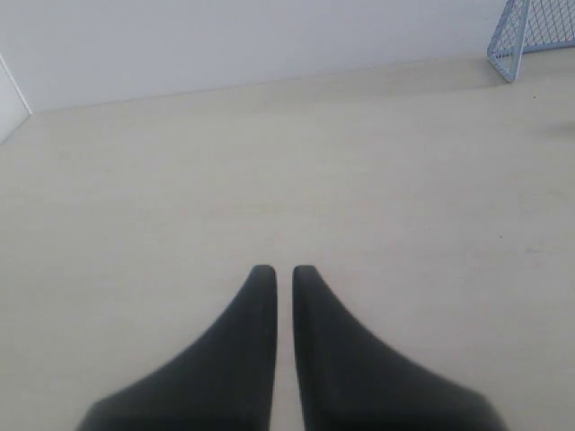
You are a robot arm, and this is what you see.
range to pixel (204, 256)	0.387 metres
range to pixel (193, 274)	0.371 metres
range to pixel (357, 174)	0.450 metres
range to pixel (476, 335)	0.288 metres
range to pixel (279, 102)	0.619 metres
